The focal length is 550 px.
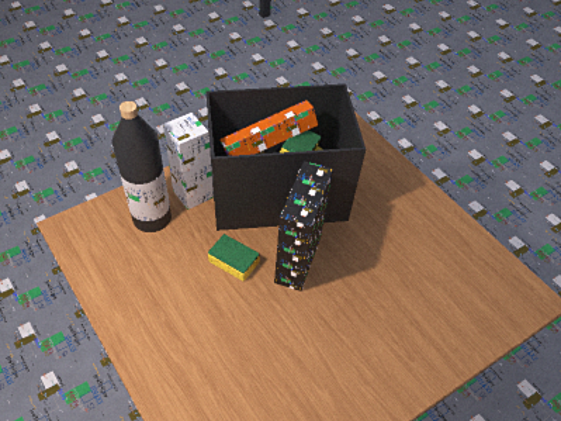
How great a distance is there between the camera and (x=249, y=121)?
125.9 cm

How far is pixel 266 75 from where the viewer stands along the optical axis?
108.02 inches

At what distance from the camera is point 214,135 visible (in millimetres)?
1275

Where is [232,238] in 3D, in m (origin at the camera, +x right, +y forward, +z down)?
(-0.103, 1.171, 0.060)

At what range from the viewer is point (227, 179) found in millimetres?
1108

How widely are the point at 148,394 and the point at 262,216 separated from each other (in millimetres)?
449

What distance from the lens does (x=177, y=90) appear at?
2.639 m

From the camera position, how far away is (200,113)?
254.5 centimetres

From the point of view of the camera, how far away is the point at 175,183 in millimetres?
1256

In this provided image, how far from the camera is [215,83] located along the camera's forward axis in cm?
268.5

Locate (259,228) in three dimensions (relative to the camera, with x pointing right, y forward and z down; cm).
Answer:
(-4.8, 123.7, 4.1)

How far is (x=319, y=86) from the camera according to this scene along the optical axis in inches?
47.79

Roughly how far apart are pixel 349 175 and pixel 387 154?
0.300m

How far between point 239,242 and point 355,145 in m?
0.311

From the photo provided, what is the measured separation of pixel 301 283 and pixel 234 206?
0.219m

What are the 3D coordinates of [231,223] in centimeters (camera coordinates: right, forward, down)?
(-10.9, 121.4, 2.8)
